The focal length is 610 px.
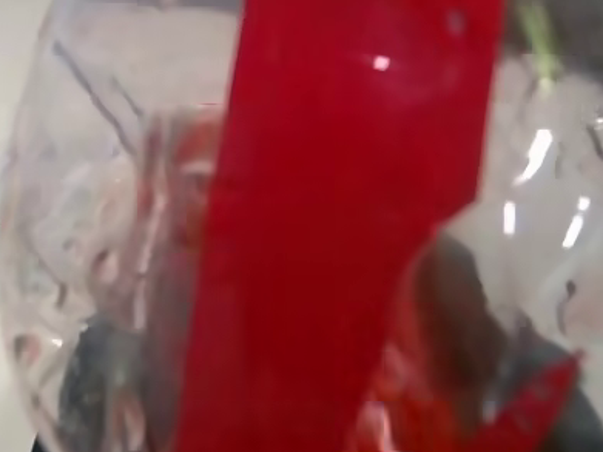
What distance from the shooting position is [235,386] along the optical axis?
0.078m

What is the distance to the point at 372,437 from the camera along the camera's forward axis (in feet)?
0.238

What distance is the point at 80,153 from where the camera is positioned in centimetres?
23.0

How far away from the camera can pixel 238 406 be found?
2.94 inches

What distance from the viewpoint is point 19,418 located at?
250 millimetres

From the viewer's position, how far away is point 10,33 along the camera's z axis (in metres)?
0.564

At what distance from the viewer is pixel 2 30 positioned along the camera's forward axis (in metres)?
0.569
